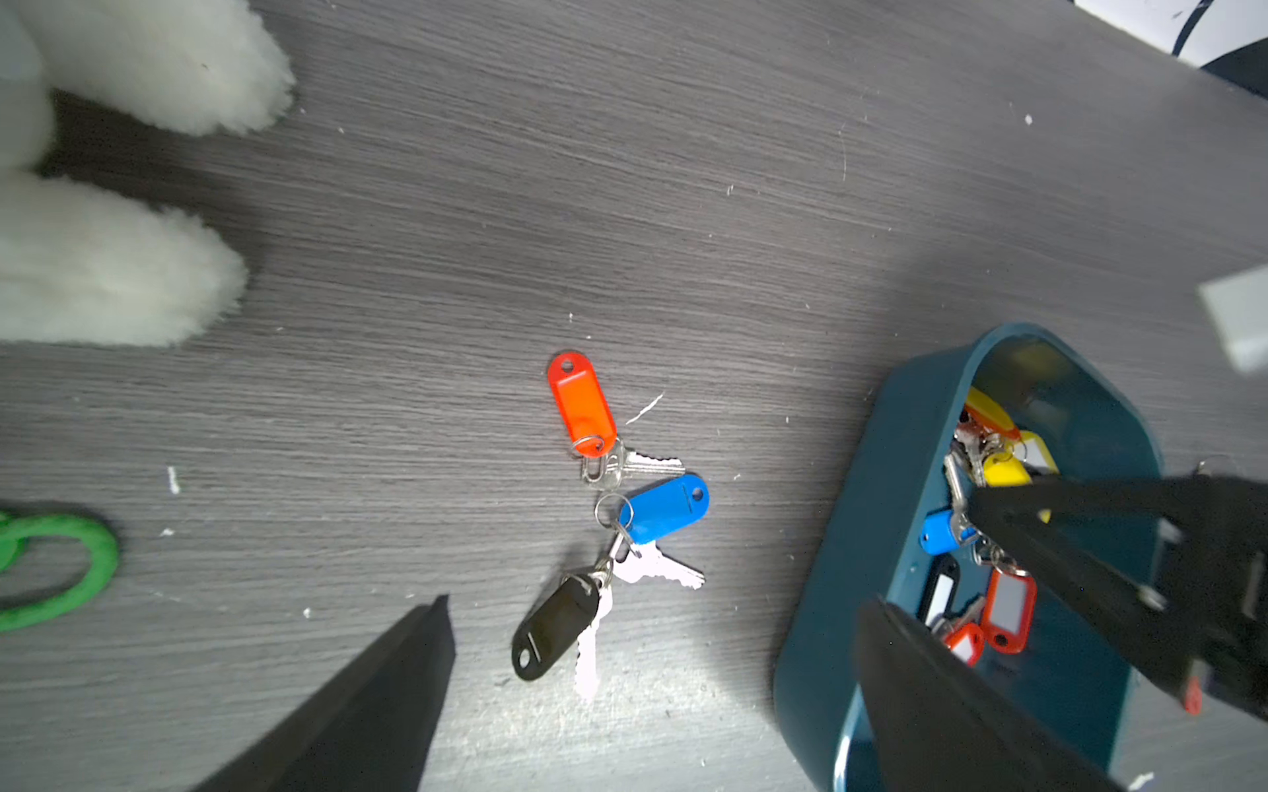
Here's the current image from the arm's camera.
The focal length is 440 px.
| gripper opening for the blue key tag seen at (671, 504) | 0.02 meters |
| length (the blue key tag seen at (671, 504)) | 0.05 meters |
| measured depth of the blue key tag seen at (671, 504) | 0.22 meters |
